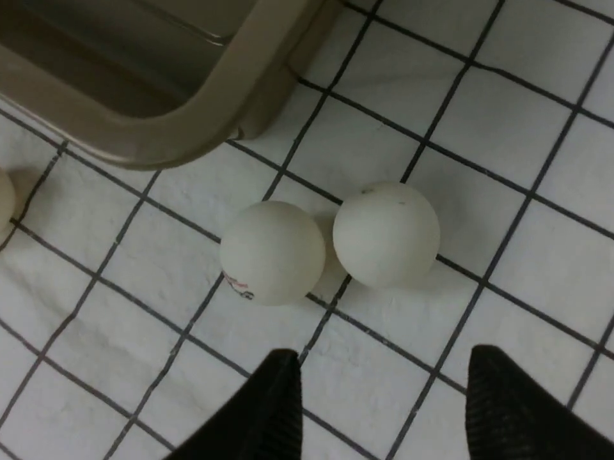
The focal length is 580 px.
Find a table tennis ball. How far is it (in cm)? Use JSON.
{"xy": [272, 248], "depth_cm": 20.6}
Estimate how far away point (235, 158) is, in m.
0.252
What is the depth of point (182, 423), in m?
0.235
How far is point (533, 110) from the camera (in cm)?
23.9
